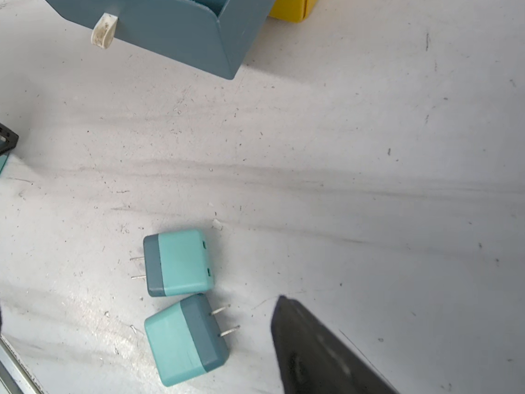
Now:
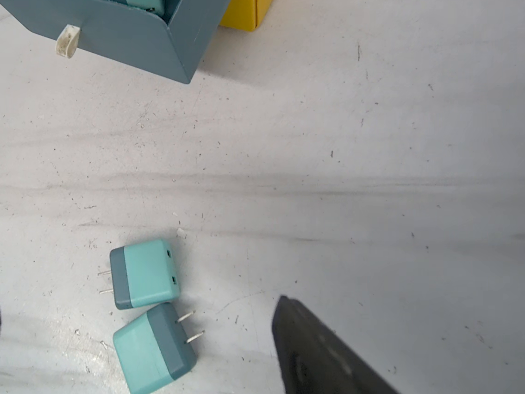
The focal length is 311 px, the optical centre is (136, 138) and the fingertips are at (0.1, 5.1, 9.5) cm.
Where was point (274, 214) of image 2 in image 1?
[319, 212]
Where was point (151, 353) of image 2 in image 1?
[184, 343]
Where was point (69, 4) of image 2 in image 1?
out of view
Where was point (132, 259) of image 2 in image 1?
[166, 248]
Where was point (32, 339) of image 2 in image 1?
[62, 316]
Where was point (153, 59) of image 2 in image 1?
[197, 53]
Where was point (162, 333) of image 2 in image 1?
[196, 324]
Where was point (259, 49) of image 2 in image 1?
[311, 35]
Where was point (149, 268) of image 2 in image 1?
[184, 258]
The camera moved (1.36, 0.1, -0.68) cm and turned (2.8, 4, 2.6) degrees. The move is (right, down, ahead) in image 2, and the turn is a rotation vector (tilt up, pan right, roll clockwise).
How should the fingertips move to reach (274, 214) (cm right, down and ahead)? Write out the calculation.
Same point in image 1: (319, 212)
Lens distortion: small
Without the rotation = (319, 212) rotated by (-2.8, -4, -2.6) degrees = (296, 217)
Shift in x = 296 - 274 = 22 px
Pixels from centre = 296 - 136 = 160 px
Depth = (focal length * move right - pixels from centre * move ahead) / shift = (311 * 1.36 - 160 * (-0.68)) / 22 = (422.96 - (-108.8)) / 22 = 531.76 / 22 = 24.2 cm
Right of the camera: about 10.8 cm
Down from the camera: about 5.5 cm
Offset = (right, down, depth) - fingertips = (10.8, 5.5, 24.2) - (0.1, 5.1, 9.5) = (10.7, 0.4, 14.7) cm
Between the fingers? no
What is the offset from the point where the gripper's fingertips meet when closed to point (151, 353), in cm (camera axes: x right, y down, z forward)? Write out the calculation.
Same point in image 1: (184, 343)
Lens distortion: small
Without the rotation = (184, 343) rotated by (-2.8, -4, -2.6) degrees = (173, 361)
Shift in x = 173 - 151 = 22 px
Pixels from centre = 173 - 136 = 37 px
Depth = (focal length * move right - pixels from centre * move ahead) / shift = (311 * 1.36 - 37 * (-0.68)) / 22 = (422.96 - (-25.16)) / 22 = 448.12 / 22 = 20.4 cm
Right of the camera: about 1.0 cm
Down from the camera: about 13.1 cm
Offset = (right, down, depth) - fingertips = (1.0, 13.1, 20.4) - (0.1, 5.1, 9.5) = (0.9, 8.0, 10.9) cm
Between the fingers? no
